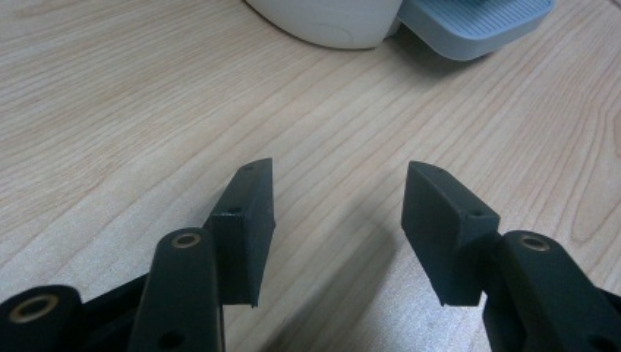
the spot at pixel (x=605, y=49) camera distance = 7 inches
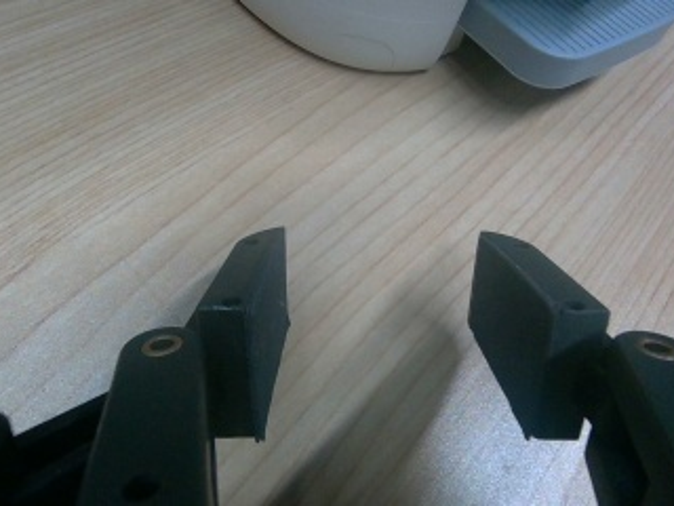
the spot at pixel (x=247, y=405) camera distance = 3 inches
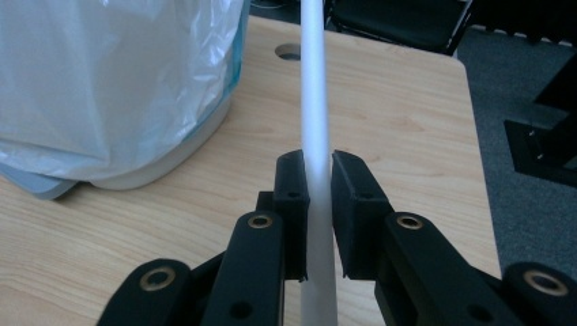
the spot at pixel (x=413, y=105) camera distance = 15 inches
